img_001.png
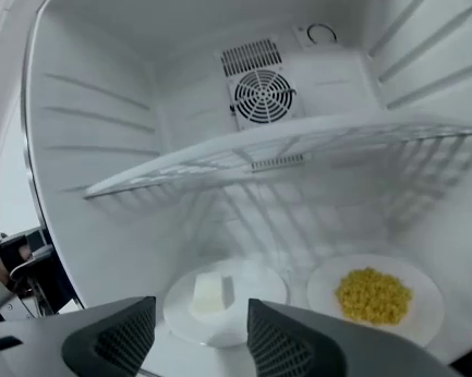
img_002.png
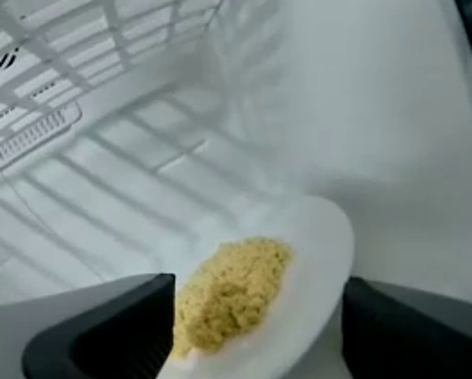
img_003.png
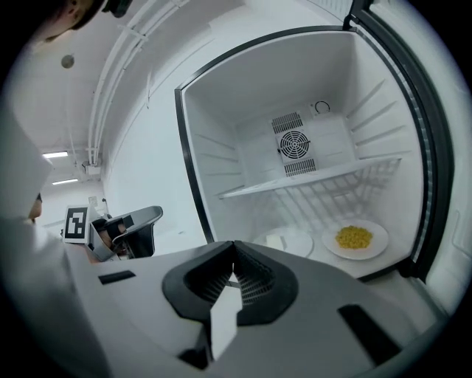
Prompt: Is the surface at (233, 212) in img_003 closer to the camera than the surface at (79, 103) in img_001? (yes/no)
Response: no

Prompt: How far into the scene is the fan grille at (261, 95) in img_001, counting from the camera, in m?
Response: approximately 0.230 m

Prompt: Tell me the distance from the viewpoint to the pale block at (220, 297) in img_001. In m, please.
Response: approximately 0.157 m

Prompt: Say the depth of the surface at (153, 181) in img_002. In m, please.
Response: approximately 0.241 m

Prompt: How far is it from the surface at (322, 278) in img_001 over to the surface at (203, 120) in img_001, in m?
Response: approximately 0.280 m

